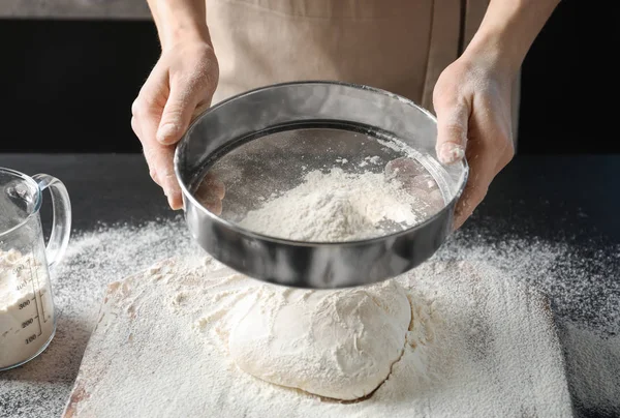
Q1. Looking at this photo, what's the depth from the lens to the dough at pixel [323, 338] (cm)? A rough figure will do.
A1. 92

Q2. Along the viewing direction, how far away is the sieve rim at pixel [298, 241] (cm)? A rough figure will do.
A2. 75

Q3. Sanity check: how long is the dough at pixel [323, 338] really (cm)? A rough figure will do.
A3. 15

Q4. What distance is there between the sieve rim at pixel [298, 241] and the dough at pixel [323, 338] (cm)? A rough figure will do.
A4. 18

